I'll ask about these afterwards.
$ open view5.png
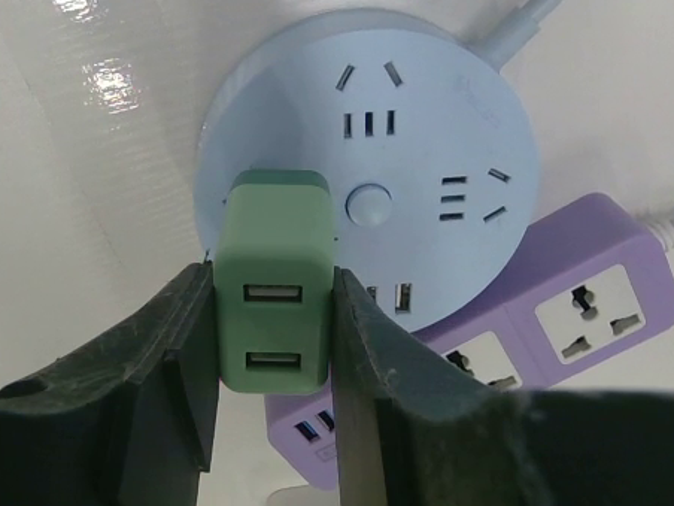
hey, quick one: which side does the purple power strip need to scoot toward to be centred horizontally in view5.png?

Left.

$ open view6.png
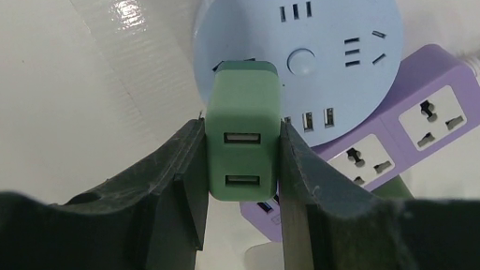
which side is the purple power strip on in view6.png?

Right.

